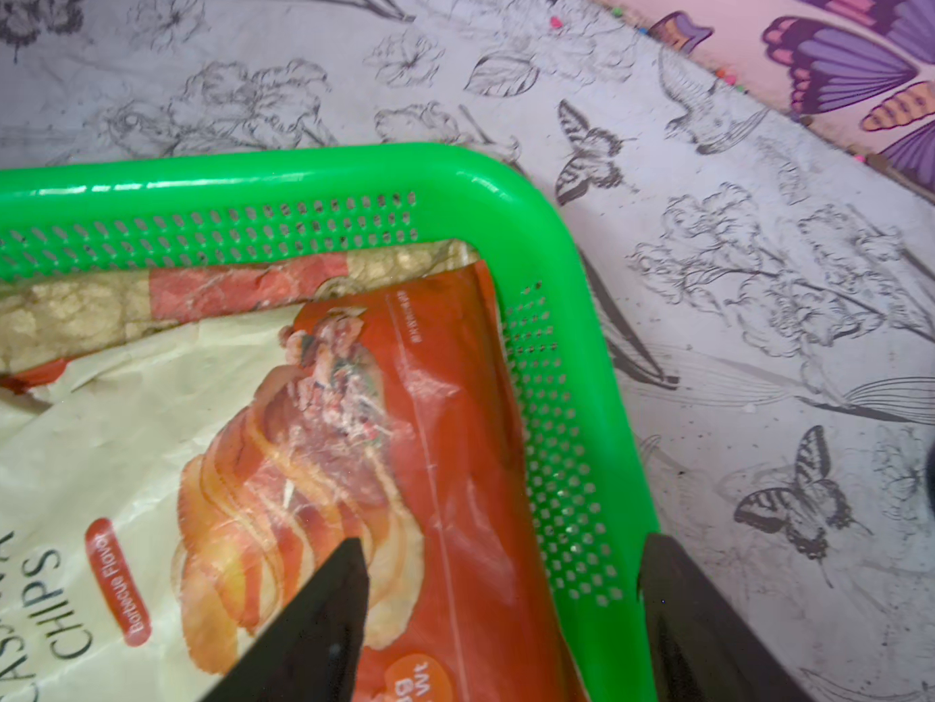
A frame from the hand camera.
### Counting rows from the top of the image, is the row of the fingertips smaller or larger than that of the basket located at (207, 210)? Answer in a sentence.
The row number is larger for the fingertips.

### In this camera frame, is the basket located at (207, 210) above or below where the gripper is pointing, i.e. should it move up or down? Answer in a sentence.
That's a move up.

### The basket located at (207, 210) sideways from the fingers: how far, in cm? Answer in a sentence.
That's 13.4 centimeters left.

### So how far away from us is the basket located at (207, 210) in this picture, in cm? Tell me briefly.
Maybe 19.9 centimeters.

